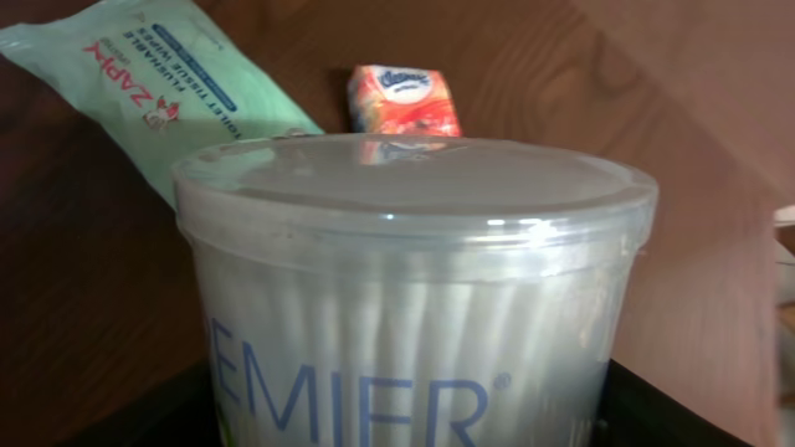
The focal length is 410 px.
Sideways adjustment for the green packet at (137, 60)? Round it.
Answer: 11cm to the left
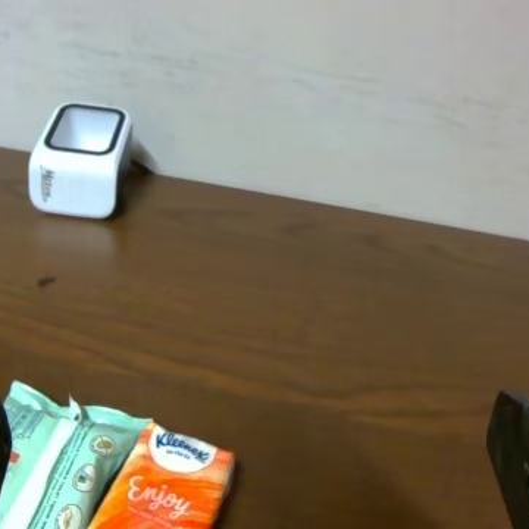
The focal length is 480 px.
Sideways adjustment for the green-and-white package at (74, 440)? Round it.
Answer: 8cm to the left
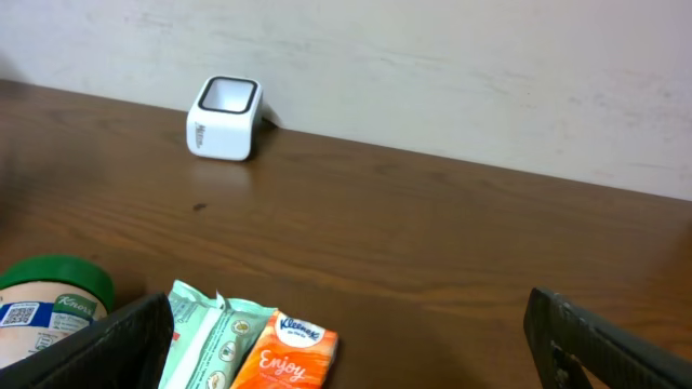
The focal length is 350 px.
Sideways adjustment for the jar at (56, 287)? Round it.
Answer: 17cm to the left
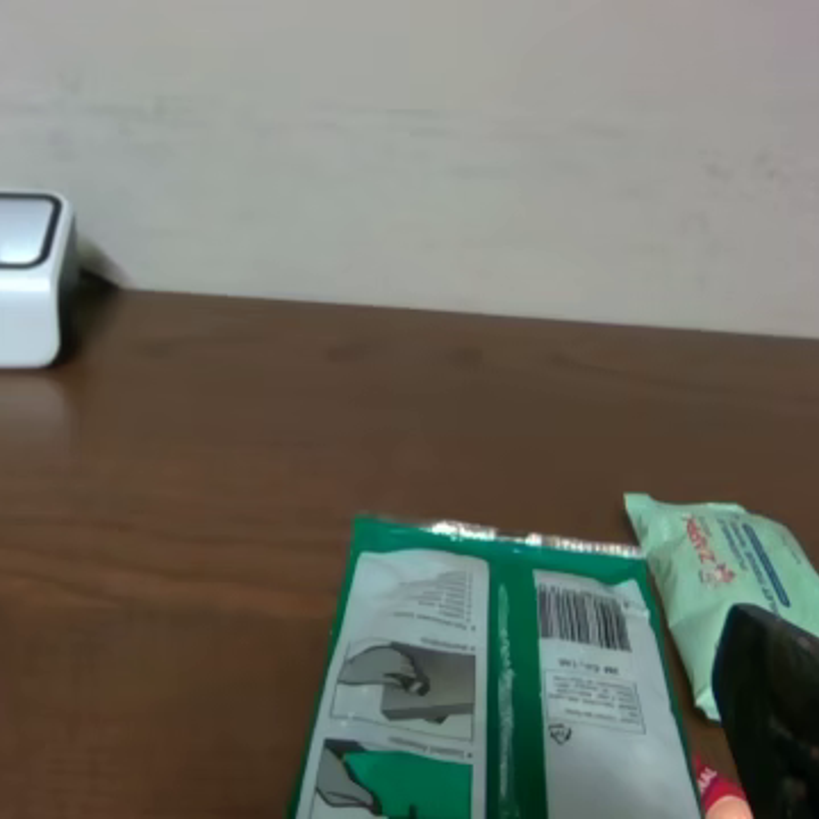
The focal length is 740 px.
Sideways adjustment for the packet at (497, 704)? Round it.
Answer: 6cm to the right
